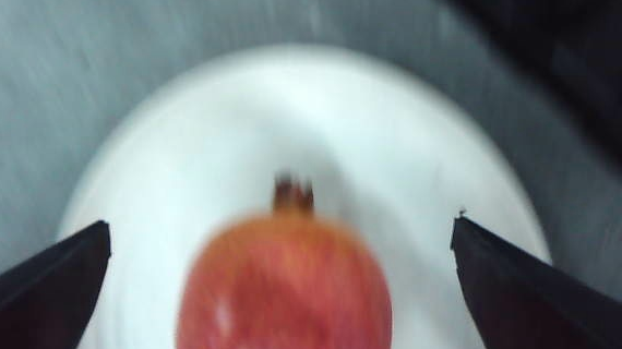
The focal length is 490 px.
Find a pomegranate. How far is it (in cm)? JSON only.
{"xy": [284, 304], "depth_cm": 14.8}
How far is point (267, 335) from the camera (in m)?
0.15
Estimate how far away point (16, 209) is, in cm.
24.8
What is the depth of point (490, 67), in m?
0.23
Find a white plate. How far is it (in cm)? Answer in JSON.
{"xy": [196, 140], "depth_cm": 23.0}
